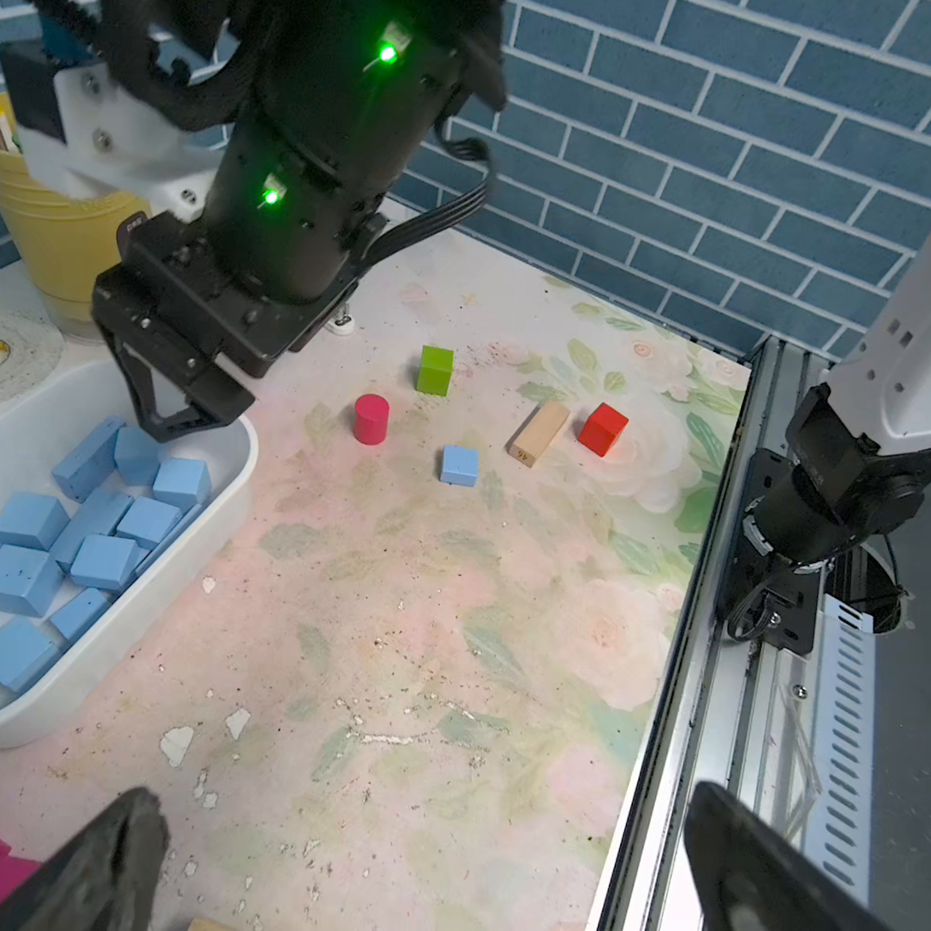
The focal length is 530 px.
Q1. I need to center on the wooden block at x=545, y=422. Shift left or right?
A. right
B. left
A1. A

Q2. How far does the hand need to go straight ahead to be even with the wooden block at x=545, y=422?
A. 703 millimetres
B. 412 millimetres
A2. B

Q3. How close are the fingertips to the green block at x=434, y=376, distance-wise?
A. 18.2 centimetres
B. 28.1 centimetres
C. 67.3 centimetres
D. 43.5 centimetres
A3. D

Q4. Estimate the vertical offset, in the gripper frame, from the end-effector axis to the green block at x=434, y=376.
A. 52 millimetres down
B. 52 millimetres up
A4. A

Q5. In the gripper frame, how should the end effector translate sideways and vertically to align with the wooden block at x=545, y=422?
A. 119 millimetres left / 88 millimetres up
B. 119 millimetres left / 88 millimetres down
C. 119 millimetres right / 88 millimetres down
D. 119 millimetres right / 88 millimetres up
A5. C

